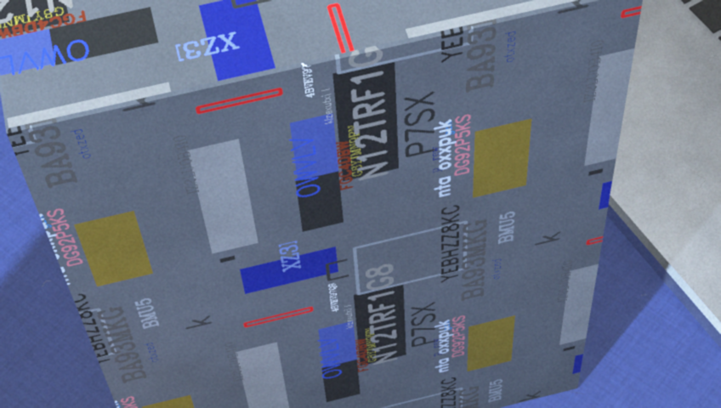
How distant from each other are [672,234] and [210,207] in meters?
0.234

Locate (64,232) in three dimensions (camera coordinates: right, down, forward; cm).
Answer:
(-7.7, 0.7, 39.7)

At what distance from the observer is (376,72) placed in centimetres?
37.5

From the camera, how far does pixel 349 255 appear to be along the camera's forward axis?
44.2 cm

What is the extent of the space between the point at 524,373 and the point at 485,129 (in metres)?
0.153

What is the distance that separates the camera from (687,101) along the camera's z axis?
61.1 cm

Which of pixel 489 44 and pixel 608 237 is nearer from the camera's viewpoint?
pixel 489 44

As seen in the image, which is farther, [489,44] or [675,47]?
[675,47]

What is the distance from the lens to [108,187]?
15.20 inches

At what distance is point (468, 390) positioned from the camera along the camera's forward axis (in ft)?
1.757

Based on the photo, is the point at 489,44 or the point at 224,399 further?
the point at 224,399

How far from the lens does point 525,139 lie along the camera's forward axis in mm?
415

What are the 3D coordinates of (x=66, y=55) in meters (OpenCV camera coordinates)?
(-0.071, -0.036, 0.370)

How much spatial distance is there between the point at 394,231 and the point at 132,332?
8.2 cm

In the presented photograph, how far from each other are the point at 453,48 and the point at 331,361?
0.151m

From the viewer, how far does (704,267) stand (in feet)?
1.868

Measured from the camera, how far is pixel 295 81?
0.370 m

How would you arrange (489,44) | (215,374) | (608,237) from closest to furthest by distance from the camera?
(489,44)
(215,374)
(608,237)

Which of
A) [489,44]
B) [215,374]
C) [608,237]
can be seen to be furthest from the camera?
[608,237]

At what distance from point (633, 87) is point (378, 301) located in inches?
7.75

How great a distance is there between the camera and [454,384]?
52.9 centimetres

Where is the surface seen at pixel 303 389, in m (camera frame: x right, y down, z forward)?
(-0.019, 0.061, 0.504)

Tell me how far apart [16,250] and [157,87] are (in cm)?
25.7
